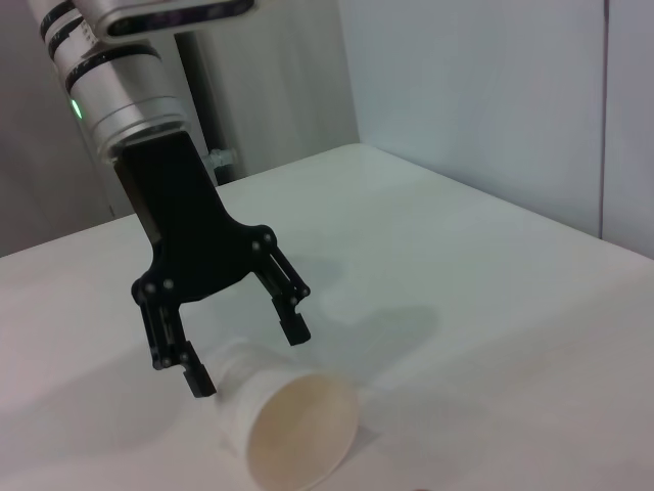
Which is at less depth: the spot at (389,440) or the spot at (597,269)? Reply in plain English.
The closer one is the spot at (389,440).
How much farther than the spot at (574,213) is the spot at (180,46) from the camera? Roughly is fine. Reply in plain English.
Looks like 144 centimeters.
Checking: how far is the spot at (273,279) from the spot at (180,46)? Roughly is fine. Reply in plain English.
About 182 centimeters, straight-line.
